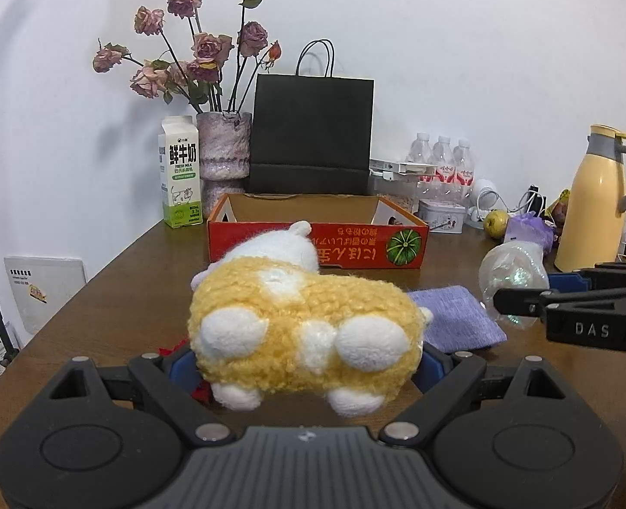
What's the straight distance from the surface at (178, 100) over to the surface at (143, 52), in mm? Straight line: 182 millimetres.
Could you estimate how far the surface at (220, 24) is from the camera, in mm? Approximately 626 millimetres.
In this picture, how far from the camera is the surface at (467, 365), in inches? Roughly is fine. The camera is 4 inches from the surface at (467, 365).
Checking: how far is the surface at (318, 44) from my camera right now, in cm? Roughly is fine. The camera is 67 centimetres from the surface at (318, 44).
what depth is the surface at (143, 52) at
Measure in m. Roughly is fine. The depth is 0.63 metres.
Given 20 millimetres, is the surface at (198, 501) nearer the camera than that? no
